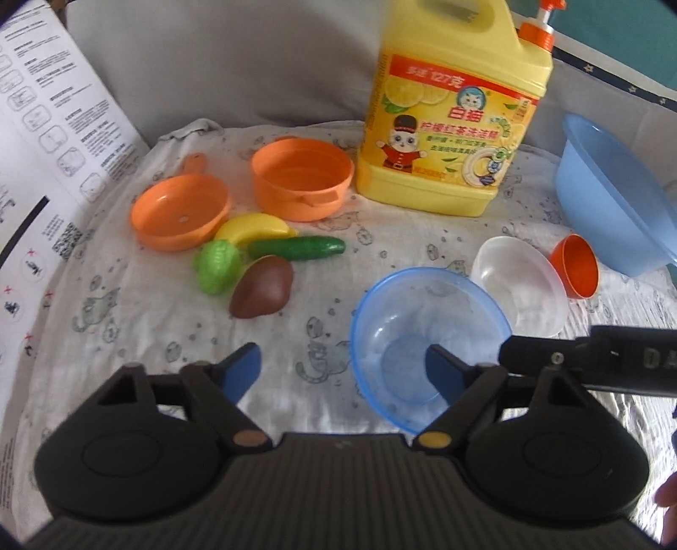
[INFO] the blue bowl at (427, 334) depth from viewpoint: 0.22 m.
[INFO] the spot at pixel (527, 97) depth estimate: 0.20 m.
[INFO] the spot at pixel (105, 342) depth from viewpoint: 0.18 m.
